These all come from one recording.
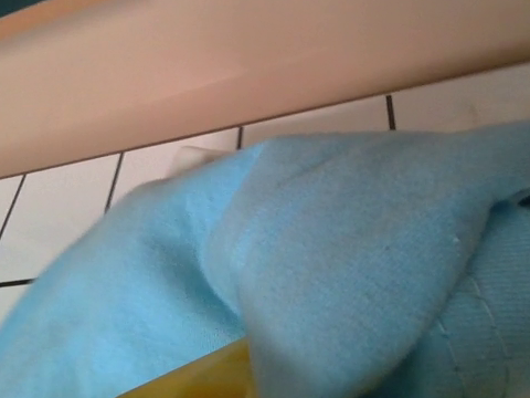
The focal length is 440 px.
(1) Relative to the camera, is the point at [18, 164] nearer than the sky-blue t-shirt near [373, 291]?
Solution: no
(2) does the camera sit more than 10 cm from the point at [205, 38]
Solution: yes
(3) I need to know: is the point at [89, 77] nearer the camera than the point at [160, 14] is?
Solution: no
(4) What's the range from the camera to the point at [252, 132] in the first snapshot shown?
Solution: The point at [252, 132] in the first snapshot shown lies at roughly 29.3 cm from the camera.
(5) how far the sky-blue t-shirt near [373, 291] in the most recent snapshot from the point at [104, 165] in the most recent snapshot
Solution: The point at [104, 165] in the most recent snapshot lies at a distance from the sky-blue t-shirt near [373, 291] in the most recent snapshot of about 31.0 cm.
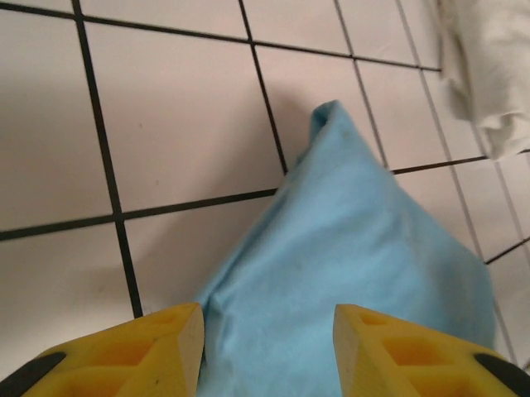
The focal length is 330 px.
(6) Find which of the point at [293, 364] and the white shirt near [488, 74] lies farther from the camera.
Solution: Of the two, the point at [293, 364] and the white shirt near [488, 74], the farther is the white shirt near [488, 74].
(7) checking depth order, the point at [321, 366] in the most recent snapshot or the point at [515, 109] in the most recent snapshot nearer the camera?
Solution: Of the point at [321, 366] in the most recent snapshot and the point at [515, 109] in the most recent snapshot, the shallower in depth is the point at [321, 366] in the most recent snapshot.
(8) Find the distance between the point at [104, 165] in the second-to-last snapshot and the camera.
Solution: Seen from the camera, the point at [104, 165] in the second-to-last snapshot lies at a depth of 33.5 cm.
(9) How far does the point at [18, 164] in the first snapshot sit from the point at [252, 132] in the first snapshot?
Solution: Going straight from the point at [252, 132] in the first snapshot to the point at [18, 164] in the first snapshot covers 21.7 cm.
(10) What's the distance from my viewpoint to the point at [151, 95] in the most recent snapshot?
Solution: The photo places the point at [151, 95] in the most recent snapshot at a depth of 16.7 cm.
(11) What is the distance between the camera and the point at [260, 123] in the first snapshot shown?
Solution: The camera is separated from the point at [260, 123] in the first snapshot shown by 29.5 cm.
